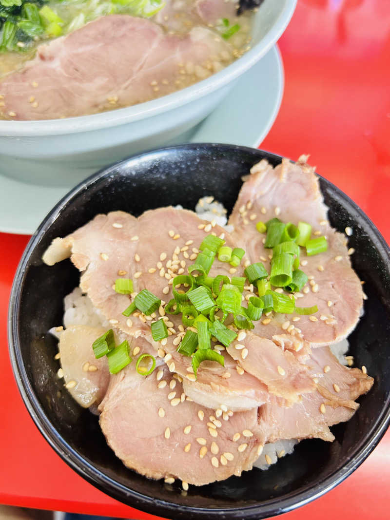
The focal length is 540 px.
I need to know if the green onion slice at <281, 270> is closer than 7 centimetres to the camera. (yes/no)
no
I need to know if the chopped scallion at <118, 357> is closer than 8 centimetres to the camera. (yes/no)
no
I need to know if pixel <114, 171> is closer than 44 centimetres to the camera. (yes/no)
yes
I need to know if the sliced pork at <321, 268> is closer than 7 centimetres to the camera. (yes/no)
no
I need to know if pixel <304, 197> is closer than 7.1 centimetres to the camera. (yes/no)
no
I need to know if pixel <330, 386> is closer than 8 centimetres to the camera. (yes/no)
no
